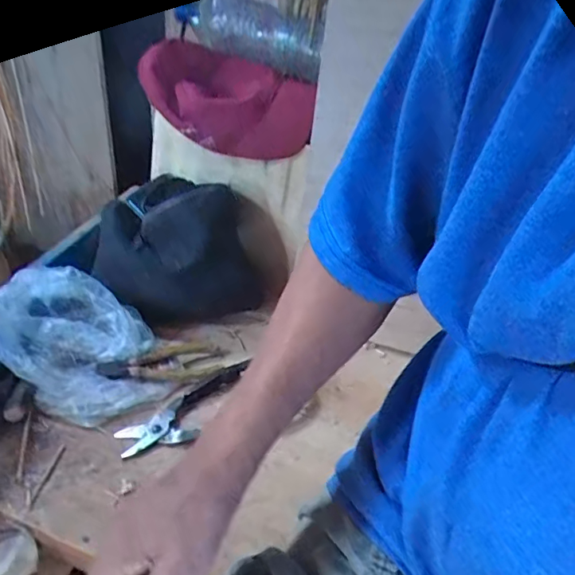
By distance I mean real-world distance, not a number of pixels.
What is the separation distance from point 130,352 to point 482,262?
1.585 ft

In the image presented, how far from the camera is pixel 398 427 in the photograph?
383 millimetres

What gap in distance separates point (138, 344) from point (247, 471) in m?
0.36

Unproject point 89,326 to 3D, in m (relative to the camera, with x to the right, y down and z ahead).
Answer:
(-0.245, 0.048, 0.640)

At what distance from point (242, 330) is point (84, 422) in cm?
23.4

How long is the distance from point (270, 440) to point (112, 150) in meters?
0.97

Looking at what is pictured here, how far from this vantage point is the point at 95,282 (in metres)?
0.65

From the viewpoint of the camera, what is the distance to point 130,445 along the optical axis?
0.56m

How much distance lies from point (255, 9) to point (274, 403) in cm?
63.6

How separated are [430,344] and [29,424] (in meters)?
0.45

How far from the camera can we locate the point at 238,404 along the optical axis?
337mm

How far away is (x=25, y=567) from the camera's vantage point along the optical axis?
50.2 cm

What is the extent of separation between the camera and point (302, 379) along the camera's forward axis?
351mm

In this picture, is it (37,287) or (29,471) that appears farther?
(37,287)

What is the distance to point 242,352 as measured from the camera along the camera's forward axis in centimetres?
68.6

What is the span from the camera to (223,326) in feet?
2.38

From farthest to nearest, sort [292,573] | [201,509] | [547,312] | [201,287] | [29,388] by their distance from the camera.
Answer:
[201,287], [29,388], [292,573], [201,509], [547,312]

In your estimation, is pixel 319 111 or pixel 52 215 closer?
pixel 319 111

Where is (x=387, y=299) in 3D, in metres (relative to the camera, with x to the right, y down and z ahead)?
(0.072, 0.008, 0.374)

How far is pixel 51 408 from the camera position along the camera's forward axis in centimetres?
58.9

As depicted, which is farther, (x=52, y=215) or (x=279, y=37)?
(x=52, y=215)

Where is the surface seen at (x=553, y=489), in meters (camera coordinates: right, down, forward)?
(0.124, 0.094, 0.242)

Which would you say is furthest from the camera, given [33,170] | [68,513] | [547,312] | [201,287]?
[33,170]
